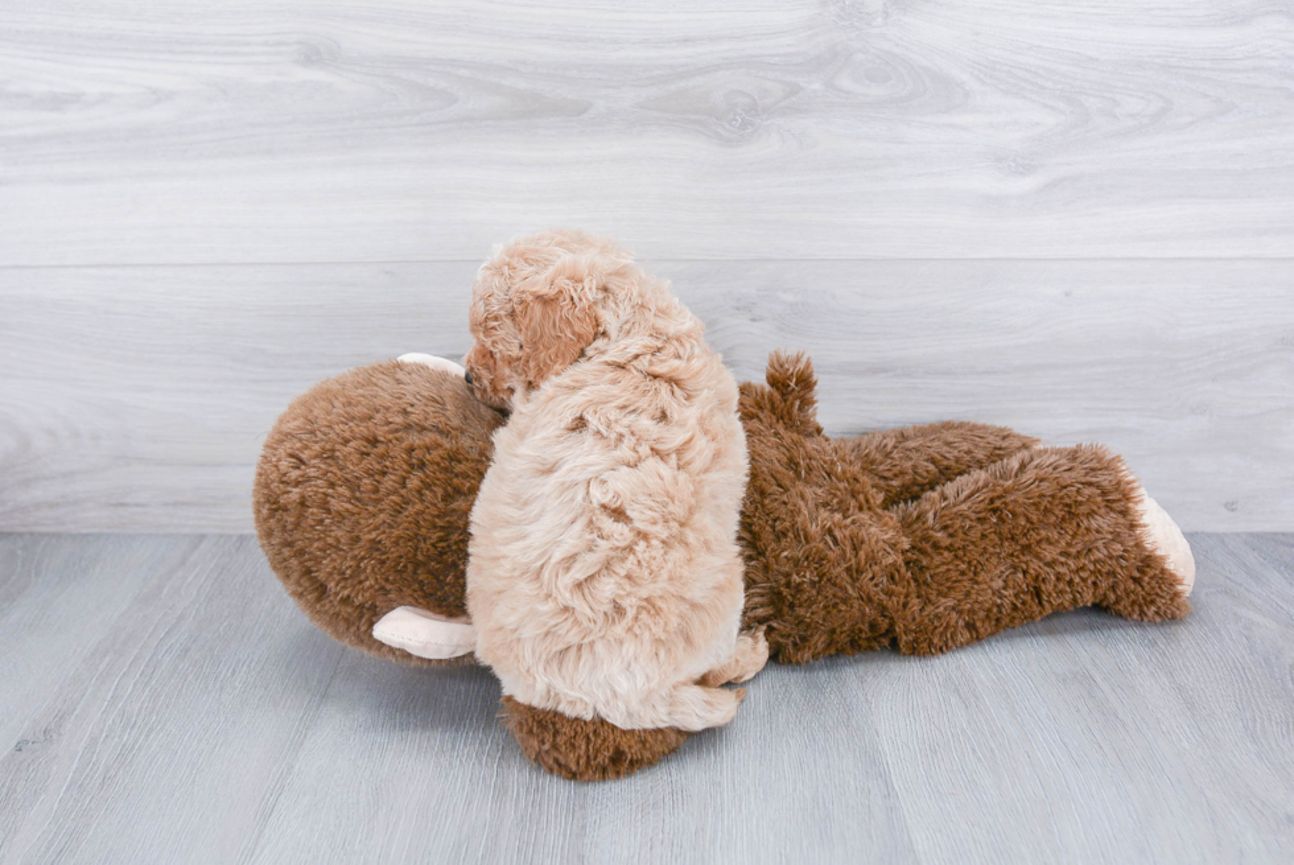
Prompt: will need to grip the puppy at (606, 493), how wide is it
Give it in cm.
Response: 13.9

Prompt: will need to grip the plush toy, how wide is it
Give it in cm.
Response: 24.1

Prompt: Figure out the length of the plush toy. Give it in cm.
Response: 54.8

